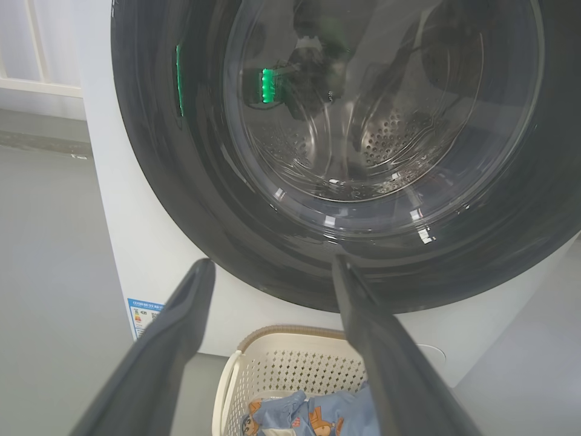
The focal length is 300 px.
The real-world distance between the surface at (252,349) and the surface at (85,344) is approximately 12.1 inches.
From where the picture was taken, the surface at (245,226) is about 13.3 inches away.
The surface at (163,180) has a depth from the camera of 11.8 inches.
